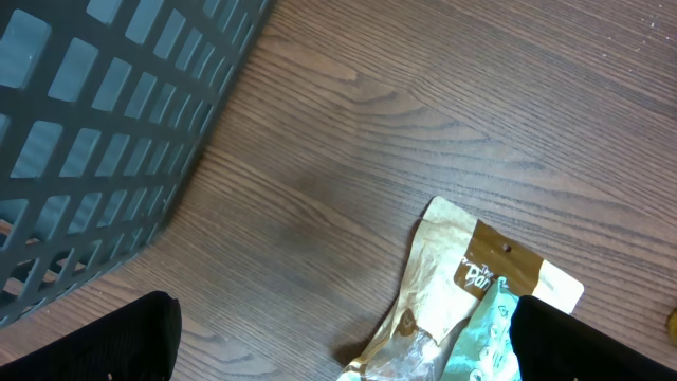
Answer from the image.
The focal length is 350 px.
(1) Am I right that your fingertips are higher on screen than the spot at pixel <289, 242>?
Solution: no
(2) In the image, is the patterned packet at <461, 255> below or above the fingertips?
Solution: above
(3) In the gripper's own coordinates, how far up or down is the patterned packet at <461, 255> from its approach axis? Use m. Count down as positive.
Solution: 0.111
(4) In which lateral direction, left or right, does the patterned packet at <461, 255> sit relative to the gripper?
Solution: right
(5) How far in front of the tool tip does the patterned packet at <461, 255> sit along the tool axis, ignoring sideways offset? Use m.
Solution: 0.176
